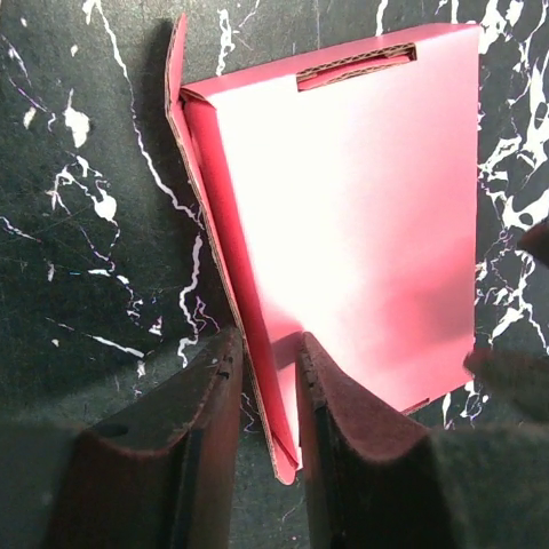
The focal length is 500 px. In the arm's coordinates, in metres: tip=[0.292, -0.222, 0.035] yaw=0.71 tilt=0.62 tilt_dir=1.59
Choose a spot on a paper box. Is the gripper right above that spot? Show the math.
Paper box: at (325, 136)
Spot straight below the gripper: (266, 337)
Error right in the picture ≈ 0.013 m
Error up in the picture ≈ 0.058 m
Picture right, in the arm's axes = (cos(yaw), sin(yaw)) = (cos(0.71), sin(0.71)) = (0.758, 0.652)
Picture up, in the arm's axes = (-sin(yaw), cos(yaw)) = (-0.652, 0.758)
Move = error right × picture right + error up × picture up = 0.013 × (0.758, 0.652) + 0.058 × (-0.652, 0.758) = (-0.028, 0.052) m
Goal = tip + move = (0.292, -0.222) + (-0.028, 0.052) = (0.264, -0.170) m
Length of the move = √((-0.028)² + 0.052²) = 0.059 m
Lined up (within 0.02 m)? 0.059 ≥ 0.02, so no
